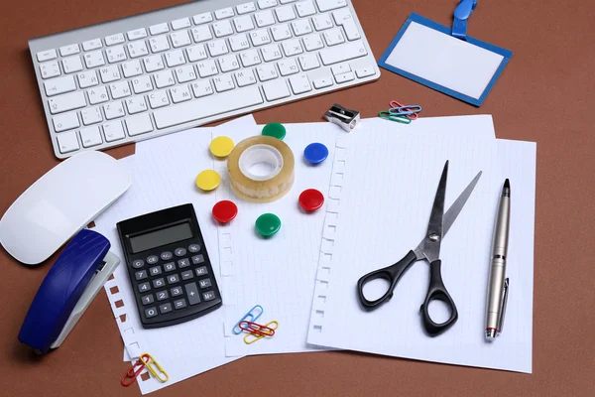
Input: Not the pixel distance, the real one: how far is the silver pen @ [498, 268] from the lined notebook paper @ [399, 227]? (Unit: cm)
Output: Approximately 8 centimeters
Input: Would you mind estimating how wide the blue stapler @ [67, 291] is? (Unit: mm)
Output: Approximately 37 millimeters
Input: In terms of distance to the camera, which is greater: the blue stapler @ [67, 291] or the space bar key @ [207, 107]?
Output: The space bar key
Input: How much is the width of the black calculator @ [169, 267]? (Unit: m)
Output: Approximately 0.06 meters
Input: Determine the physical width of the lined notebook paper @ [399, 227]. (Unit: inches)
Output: Approximately 7 inches
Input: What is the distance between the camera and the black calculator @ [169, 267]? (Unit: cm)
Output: Approximately 75 centimeters
